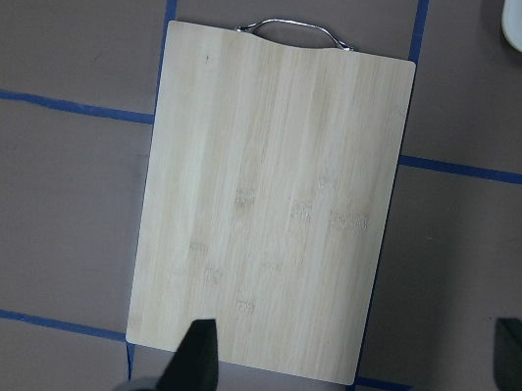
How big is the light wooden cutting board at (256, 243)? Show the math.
Actual size ≈ 32.8 cm
Edge pixels: (236, 362), (291, 47)
Size in pixels = sqrt((291 - 236)^2 + (362 - 47)^2) = 320 px
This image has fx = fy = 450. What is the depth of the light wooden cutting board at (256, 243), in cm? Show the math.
Depth = focal length * actual size / size in pixels = 450 * 32.8 / 320 = 46.1 cm
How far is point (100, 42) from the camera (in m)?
0.46
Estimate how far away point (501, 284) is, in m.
0.46
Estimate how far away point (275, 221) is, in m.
0.46
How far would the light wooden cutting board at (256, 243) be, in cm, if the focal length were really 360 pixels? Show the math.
Depth = focal length * actual size / size in pixels = 360 * 32.8 / 320 = 36.9 cm
